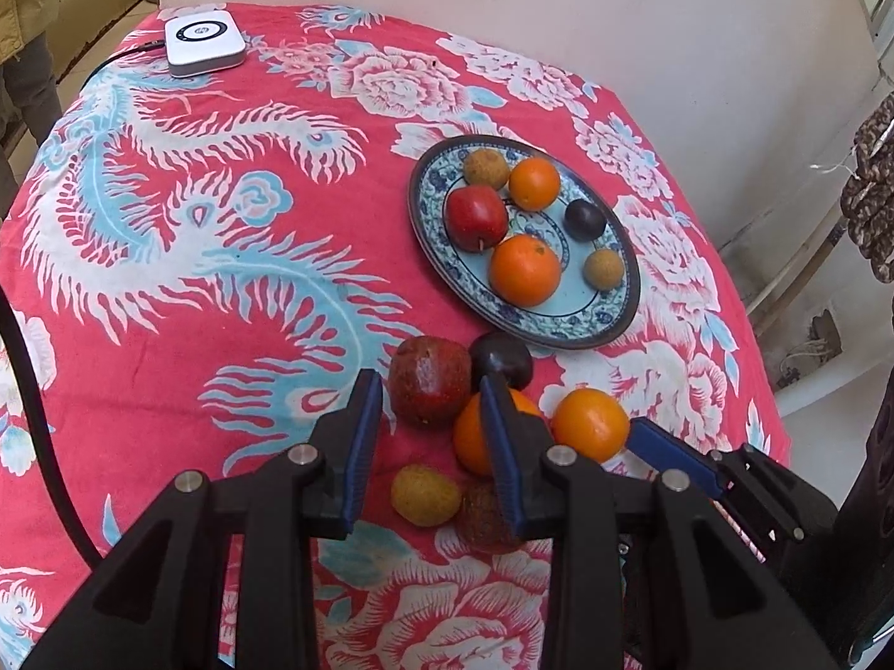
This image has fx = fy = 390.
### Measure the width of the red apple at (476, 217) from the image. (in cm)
3.0cm

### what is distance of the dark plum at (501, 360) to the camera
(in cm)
14.7cm

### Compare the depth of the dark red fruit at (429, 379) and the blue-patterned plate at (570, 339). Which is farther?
The blue-patterned plate

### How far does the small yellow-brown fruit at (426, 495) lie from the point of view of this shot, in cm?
11.3cm

